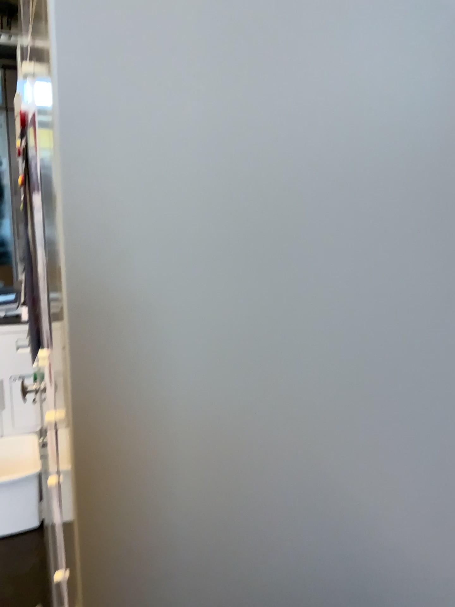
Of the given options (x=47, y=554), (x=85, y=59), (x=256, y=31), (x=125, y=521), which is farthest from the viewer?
(x=47, y=554)

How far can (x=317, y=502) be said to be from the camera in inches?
13.3

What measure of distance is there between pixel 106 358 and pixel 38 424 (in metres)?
2.67

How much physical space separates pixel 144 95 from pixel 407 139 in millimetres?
159

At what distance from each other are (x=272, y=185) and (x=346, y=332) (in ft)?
0.34

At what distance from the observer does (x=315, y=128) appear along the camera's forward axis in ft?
0.92

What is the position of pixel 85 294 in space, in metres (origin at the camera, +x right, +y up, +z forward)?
(-0.07, 0.00, 0.26)

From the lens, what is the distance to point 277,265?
0.29m

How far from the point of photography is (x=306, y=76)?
0.27m

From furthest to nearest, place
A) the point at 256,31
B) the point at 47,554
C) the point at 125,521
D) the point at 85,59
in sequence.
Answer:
the point at 47,554 > the point at 125,521 > the point at 256,31 > the point at 85,59

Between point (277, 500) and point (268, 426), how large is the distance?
5 centimetres

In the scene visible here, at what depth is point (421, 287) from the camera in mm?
331

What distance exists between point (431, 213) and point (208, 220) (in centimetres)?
15

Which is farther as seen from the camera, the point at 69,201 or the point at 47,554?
the point at 47,554

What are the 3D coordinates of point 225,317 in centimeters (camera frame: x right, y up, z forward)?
(0, -1, 28)

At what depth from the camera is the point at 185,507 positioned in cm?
30

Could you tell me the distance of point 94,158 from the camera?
0.80ft

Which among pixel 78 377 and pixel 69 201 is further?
pixel 78 377

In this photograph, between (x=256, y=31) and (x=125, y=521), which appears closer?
(x=256, y=31)

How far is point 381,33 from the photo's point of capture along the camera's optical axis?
0.93 feet

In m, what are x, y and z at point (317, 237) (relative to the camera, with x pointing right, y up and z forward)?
(0.05, 0.03, 0.29)

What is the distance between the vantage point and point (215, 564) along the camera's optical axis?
1.02 ft

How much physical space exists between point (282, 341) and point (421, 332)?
0.11 m
